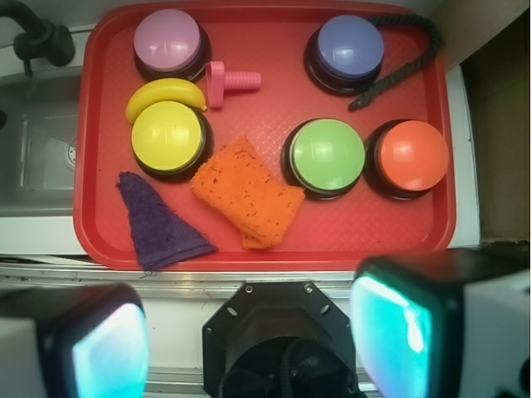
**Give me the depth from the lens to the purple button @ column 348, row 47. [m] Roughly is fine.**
Depth: 0.28 m.

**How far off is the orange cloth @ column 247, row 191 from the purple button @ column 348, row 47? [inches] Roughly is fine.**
Around 7 in, point to point.

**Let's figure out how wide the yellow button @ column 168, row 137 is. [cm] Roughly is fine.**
It measures about 7 cm.

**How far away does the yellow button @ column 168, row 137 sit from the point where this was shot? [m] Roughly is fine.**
About 0.26 m.

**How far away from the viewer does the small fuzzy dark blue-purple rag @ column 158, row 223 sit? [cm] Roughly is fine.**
Estimated at 28 cm.

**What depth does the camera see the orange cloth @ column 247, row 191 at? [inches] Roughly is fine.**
Approximately 10 in.

